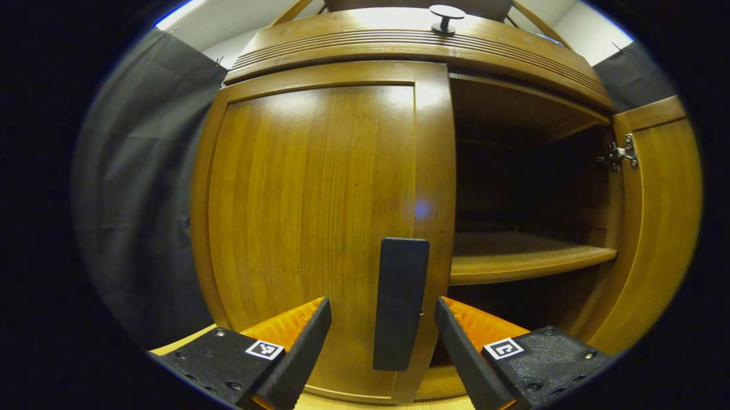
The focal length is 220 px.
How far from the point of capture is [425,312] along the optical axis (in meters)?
0.155

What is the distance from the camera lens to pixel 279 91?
0.558ft

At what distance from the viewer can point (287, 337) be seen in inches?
3.41

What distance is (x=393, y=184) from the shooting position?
0.527 feet

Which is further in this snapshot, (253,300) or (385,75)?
(253,300)

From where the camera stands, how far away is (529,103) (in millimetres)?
166

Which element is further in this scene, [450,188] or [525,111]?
[525,111]

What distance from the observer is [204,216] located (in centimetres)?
18.0

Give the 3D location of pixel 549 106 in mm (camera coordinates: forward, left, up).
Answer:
(152, -217, 134)

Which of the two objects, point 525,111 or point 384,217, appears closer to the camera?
point 384,217

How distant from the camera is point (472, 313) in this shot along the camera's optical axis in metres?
0.106

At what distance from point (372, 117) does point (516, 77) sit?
16.8 centimetres

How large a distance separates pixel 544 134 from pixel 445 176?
30.1 cm

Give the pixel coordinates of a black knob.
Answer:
[445,17]

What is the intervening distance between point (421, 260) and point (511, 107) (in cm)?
24.6

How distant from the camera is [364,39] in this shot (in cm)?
15.9

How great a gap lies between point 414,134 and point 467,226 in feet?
1.312

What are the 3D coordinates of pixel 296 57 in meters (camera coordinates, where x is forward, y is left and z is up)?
(0.168, 0.081, 0.181)
